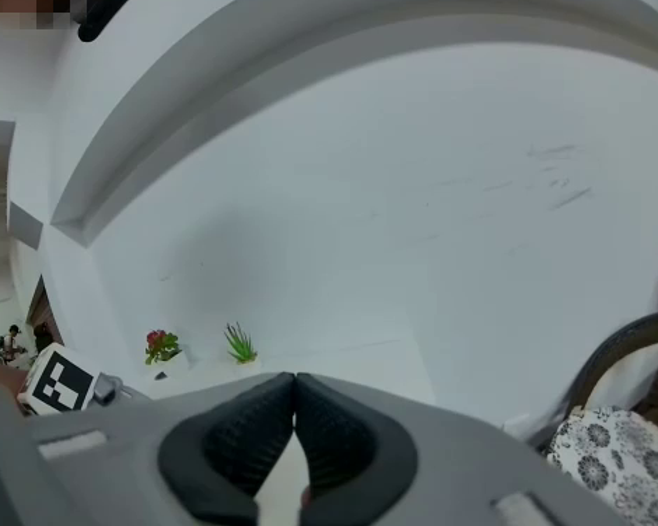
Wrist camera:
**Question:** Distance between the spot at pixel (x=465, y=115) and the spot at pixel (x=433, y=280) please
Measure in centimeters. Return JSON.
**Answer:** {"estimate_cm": 33.7}

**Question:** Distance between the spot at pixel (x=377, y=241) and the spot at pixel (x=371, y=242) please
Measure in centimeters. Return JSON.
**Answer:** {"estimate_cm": 1.1}

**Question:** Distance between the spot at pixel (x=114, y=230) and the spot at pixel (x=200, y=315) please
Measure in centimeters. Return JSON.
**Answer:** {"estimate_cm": 53.2}

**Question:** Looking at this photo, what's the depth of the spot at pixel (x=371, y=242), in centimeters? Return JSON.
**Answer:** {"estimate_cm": 42.1}

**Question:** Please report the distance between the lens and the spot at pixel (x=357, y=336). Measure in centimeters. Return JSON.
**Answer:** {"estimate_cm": 46.0}

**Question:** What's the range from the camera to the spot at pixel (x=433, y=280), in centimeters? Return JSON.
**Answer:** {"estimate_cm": 41.3}

